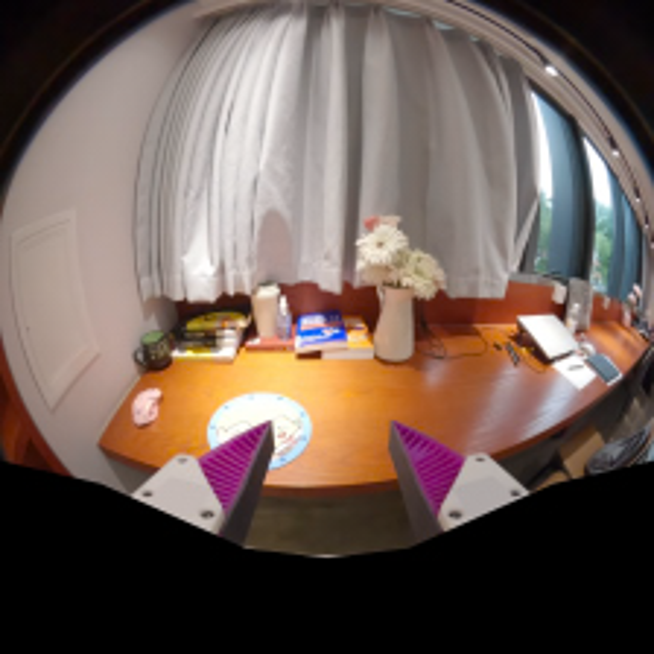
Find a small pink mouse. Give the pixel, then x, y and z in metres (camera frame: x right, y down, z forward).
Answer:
(147, 407), at (-0.416, 0.187, 0.457)

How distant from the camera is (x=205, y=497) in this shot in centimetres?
7.0

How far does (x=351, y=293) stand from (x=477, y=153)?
66.4 cm

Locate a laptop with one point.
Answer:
(556, 340)

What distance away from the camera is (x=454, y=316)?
3.037 feet

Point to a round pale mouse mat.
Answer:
(258, 421)

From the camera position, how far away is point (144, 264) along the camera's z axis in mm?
600

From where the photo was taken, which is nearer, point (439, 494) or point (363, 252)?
point (439, 494)

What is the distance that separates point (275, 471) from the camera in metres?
0.394

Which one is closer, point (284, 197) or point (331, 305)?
point (284, 197)

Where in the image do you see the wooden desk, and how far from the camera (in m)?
(351, 410), 0.542 m

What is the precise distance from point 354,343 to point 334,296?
212mm

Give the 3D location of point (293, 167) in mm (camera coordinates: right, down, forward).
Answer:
(-93, -432, 598)

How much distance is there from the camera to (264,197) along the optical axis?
0.576 m

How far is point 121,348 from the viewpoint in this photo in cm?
52.0

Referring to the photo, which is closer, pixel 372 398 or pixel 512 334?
pixel 372 398

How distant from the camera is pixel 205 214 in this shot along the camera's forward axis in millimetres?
563

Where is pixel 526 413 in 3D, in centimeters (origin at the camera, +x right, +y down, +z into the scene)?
(51.3, 22.4, 47.2)

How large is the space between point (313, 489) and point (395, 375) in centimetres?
38.1

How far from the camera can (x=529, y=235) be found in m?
0.774

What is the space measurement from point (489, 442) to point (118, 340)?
36.74 inches
